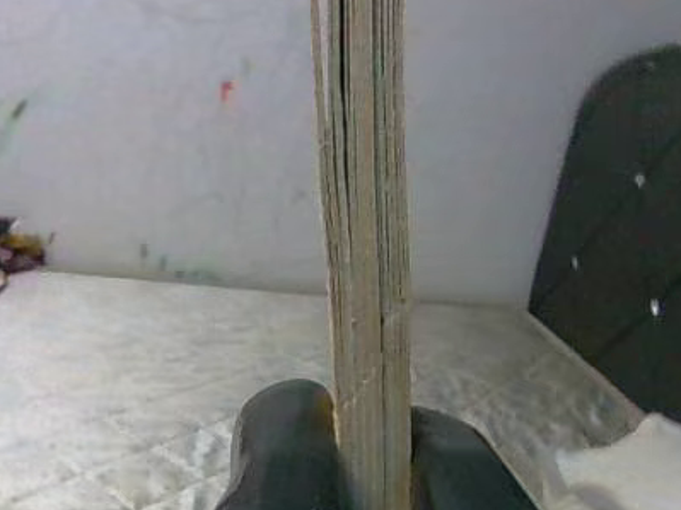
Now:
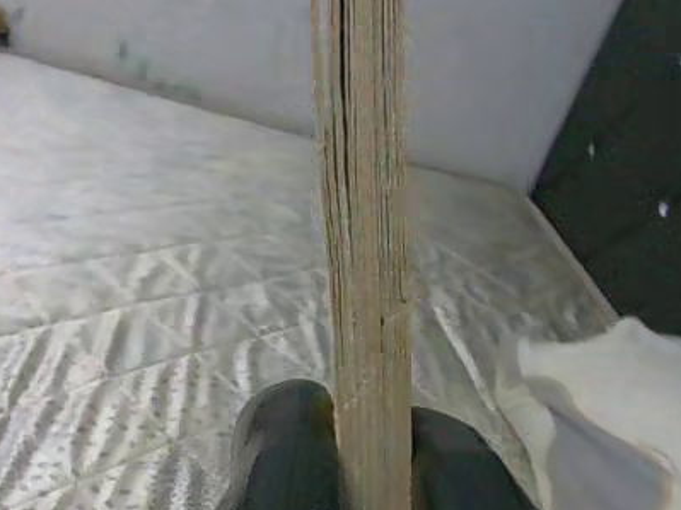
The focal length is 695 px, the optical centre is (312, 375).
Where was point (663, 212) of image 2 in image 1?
[655, 310]
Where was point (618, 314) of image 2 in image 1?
[643, 411]
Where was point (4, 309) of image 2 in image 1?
[94, 505]
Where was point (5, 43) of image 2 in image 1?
[42, 263]
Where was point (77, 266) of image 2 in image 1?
[146, 454]
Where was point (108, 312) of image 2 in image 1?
[183, 492]
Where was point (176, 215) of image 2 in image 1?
[221, 390]
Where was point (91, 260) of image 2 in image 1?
[157, 445]
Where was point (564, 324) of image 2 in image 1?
[591, 427]
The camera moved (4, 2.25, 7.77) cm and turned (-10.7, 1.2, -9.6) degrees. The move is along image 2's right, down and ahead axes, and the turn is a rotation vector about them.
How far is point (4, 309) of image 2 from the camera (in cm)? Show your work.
Same point in image 1: (94, 505)
Lens distortion: small
Corrected for the turn = (94, 505) rotated by (10.7, -1.2, 9.6) degrees = (73, 336)
Disparity in x = 73 − 4 = 69 px
Pixels from centre = 73 − 312 = -239 px
Depth = (focal length × move right − pixels from centre × move ahead) ÷ disparity = (695 × 4 − (-239) × 7.77) ÷ 69 = (2780 − (-1857.03)) ÷ 69 = 4637.03 ÷ 69 = 67.2 cm
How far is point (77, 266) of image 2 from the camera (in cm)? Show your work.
Same point in image 1: (146, 454)
Lens distortion: small
Corrected for the turn = (146, 454) rotated by (10.7, -1.2, 9.6) degrees = (131, 294)
Disparity in x = 131 − 77 = 54 px
Pixels from centre = 131 − 312 = -181 px
Depth = (focal length × move right − pixels from centre × move ahead) ÷ disparity = (695 × 4 − (-181) × 7.77) ÷ 54 = (2780 − (-1406.37)) ÷ 54 = 4186.37 ÷ 54 = 77.5 cm
